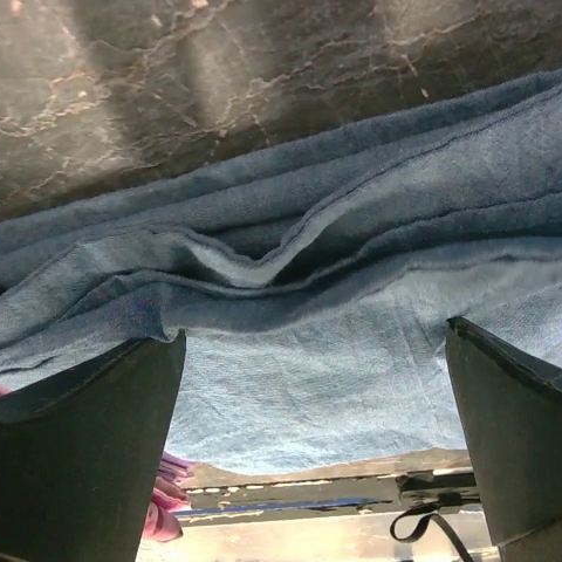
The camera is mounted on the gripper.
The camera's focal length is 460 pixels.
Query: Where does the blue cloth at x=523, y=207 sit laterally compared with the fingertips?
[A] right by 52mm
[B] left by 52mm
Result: A
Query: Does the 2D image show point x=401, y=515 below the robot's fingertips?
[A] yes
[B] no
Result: A
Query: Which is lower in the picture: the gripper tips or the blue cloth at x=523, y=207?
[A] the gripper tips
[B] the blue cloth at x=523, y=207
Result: A
